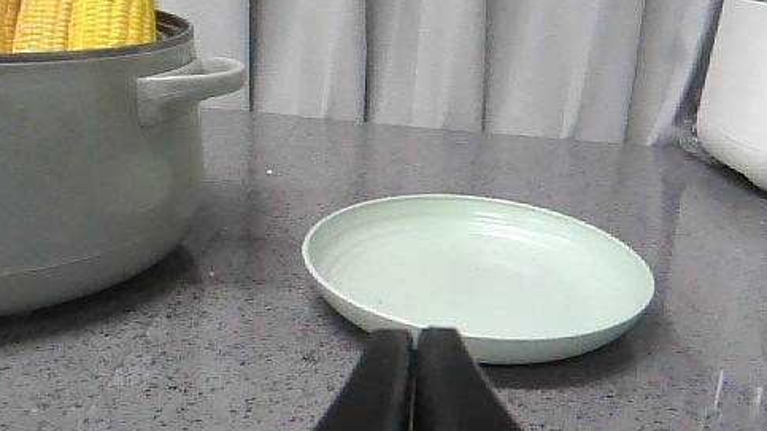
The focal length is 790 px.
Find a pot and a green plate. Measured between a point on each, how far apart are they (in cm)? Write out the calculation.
Pot: at (56, 163), depth ~ 36.5 cm
Green plate: at (535, 287), depth ~ 47.2 cm
Offset in the image plane ~ 24.7 cm
Depth offset = 47.2 - 36.5 = 10.7 cm
Total distance = sqrt(offset in the image plane**2 + depth offset**2) = sqrt(24.7**2 + 10.7**2) = 26.9 cm
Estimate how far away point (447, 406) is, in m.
0.092
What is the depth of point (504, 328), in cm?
42.1
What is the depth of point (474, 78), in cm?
84.7
